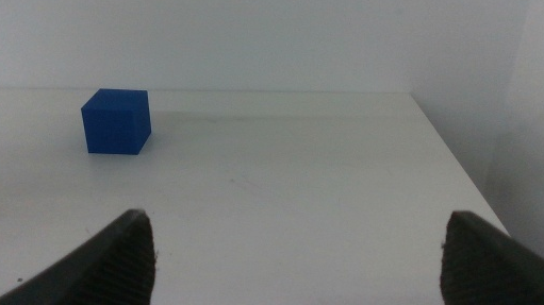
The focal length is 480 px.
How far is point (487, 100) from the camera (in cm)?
67.7
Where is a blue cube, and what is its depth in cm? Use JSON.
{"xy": [117, 121], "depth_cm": 48.1}
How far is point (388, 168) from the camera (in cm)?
48.4
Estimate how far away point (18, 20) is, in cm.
62.0
